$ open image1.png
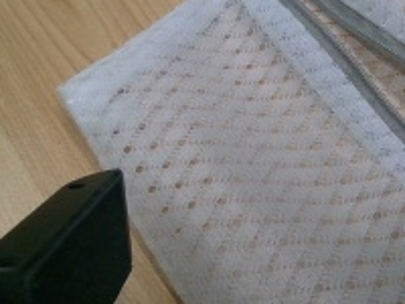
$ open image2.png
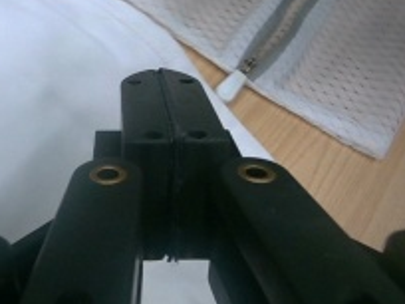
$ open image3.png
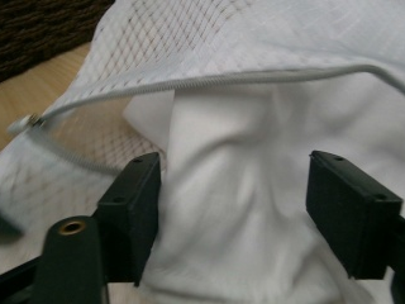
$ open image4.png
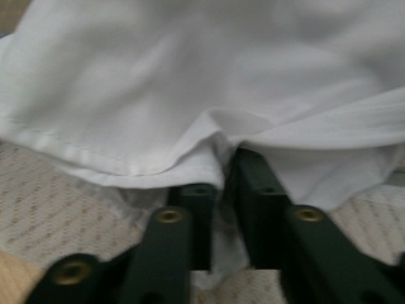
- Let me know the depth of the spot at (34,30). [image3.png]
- 250 mm
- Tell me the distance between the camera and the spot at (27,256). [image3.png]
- 119 mm
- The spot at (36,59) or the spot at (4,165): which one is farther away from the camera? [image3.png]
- the spot at (36,59)
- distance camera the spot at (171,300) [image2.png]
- 179 mm
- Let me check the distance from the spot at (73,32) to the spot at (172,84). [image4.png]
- 33 mm
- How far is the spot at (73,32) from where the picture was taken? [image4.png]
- 81 mm
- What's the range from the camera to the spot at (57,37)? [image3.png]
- 265 mm
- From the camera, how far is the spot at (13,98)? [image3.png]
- 245 mm
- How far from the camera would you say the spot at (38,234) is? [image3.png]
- 116 mm
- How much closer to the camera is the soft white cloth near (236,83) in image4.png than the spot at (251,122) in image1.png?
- 33 mm
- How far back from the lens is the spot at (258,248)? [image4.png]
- 71 mm
